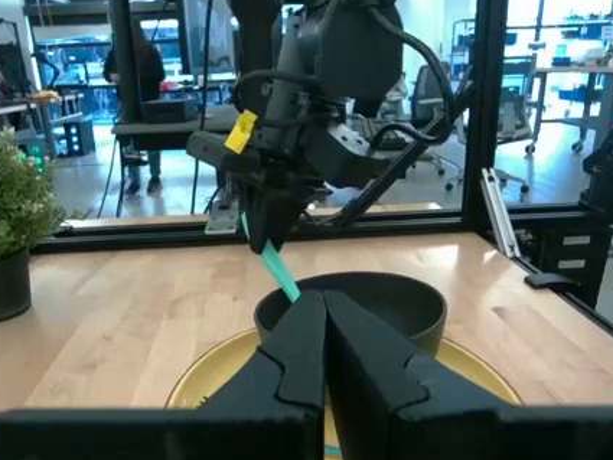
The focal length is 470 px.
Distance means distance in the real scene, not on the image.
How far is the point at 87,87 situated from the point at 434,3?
11.039 ft

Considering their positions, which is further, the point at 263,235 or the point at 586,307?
the point at 586,307

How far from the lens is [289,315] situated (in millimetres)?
90

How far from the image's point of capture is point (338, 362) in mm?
86

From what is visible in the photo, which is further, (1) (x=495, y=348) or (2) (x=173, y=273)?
(2) (x=173, y=273)

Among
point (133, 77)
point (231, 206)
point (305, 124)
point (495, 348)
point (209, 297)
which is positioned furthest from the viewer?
point (133, 77)

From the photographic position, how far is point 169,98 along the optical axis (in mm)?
1189

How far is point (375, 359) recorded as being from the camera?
0.235ft

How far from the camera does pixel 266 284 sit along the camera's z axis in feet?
1.995

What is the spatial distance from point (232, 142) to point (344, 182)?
9.5cm

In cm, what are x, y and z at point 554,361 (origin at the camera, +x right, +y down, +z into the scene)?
(23.0, 12.2, 44.3)

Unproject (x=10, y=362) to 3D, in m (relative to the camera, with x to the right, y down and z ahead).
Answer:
(-0.296, 0.133, 0.447)

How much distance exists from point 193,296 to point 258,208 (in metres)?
0.217

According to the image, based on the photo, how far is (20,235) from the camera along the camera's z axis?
0.483 m

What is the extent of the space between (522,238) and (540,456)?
32.97 inches

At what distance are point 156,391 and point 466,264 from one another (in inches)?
17.58

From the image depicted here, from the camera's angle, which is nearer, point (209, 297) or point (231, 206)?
point (209, 297)

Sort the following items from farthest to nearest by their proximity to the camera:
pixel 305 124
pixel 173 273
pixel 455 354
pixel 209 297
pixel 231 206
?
pixel 231 206
pixel 173 273
pixel 209 297
pixel 455 354
pixel 305 124

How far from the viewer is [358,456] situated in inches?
3.00

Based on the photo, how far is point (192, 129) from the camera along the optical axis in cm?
112.9

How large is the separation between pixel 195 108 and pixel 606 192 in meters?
0.912

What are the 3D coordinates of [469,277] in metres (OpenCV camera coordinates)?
(0.211, 0.062, 0.618)

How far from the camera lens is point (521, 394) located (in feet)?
1.309
